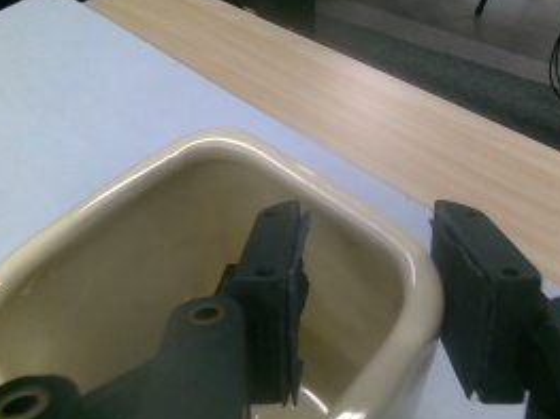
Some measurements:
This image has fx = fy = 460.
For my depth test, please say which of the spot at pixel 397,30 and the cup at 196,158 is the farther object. spot at pixel 397,30
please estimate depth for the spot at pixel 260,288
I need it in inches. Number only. 3
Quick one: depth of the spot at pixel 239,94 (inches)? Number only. 14
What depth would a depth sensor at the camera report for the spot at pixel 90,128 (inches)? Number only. 12
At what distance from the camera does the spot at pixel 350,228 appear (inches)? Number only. 4
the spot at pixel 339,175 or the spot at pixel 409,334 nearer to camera spot at pixel 409,334
